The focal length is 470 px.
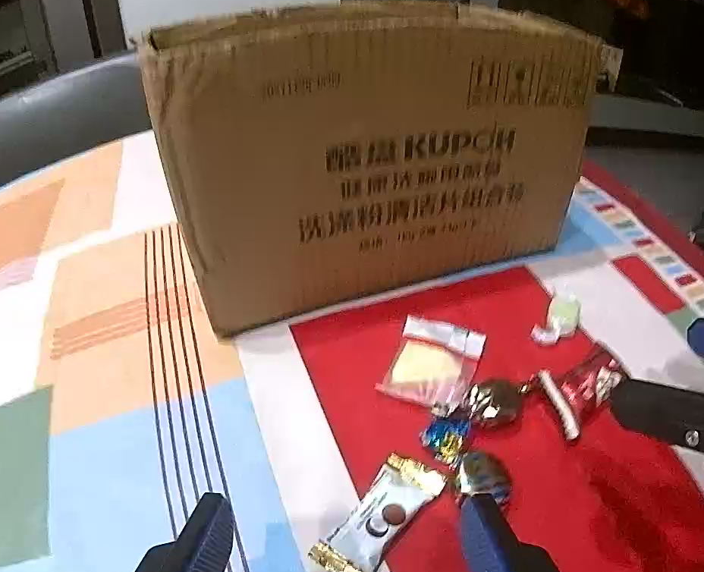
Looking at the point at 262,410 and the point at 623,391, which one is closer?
the point at 623,391

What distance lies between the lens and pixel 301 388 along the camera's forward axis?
220mm

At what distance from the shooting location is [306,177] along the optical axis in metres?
0.203

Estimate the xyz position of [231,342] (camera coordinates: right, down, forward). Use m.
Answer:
(-0.065, 0.029, 0.244)

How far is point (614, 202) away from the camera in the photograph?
37.0cm

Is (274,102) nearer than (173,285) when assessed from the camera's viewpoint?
Yes

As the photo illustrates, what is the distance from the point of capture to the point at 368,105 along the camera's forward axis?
19.2cm

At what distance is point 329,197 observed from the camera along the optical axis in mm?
215

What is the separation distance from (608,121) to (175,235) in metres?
2.597

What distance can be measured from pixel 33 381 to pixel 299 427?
16.9 centimetres

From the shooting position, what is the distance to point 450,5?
0.309 metres

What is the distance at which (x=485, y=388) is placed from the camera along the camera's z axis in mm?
195

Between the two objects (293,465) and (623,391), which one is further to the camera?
(293,465)

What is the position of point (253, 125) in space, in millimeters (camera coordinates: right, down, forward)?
(-39, -66, 179)

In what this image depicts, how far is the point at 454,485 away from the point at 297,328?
0.391ft

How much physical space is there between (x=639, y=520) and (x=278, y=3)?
1361mm

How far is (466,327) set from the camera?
250 millimetres
